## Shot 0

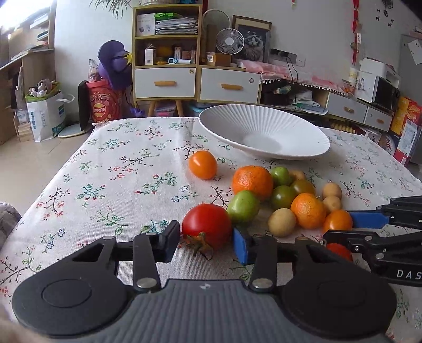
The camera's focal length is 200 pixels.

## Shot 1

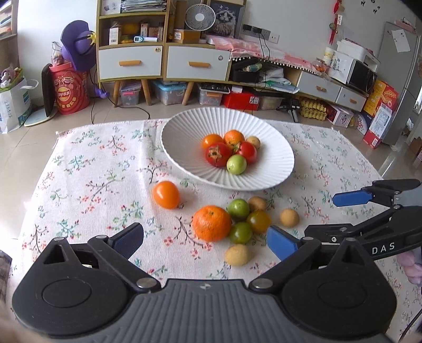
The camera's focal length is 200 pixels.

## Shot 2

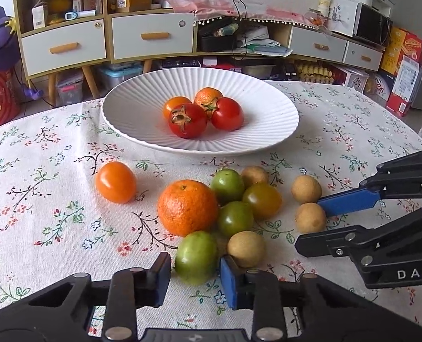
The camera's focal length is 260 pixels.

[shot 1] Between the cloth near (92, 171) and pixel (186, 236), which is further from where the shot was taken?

It would be the cloth near (92, 171).

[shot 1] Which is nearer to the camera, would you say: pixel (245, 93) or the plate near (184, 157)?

That's the plate near (184, 157).

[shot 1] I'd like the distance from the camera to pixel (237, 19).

Maybe 973 mm.

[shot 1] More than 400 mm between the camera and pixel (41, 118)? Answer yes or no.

yes

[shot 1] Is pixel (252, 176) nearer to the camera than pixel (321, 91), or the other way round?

Pixel (252, 176) is closer to the camera.

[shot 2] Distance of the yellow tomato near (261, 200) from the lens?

I'd say 185 mm.

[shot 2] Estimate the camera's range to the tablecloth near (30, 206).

Roughly 183 mm from the viewpoint.

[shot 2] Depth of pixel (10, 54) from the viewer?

Roughly 777 mm from the viewpoint.

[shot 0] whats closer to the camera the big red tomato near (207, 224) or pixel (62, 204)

Going with the big red tomato near (207, 224).

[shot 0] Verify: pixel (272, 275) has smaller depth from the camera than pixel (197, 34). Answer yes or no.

yes

